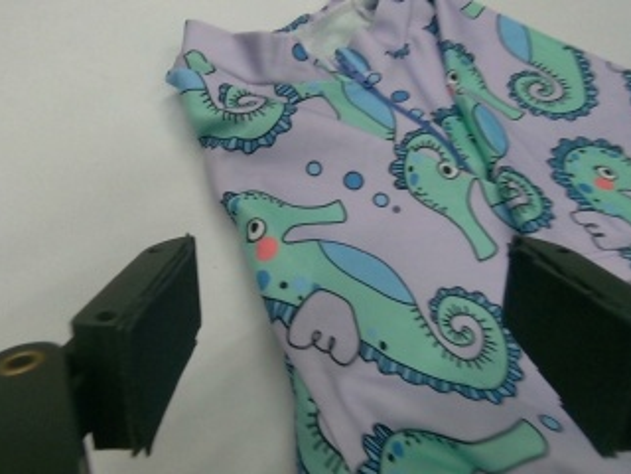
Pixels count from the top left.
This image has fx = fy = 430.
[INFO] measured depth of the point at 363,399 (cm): 12.7
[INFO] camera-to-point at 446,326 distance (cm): 14.5
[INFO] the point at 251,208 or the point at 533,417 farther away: point at 251,208
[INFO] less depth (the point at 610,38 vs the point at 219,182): point at 219,182
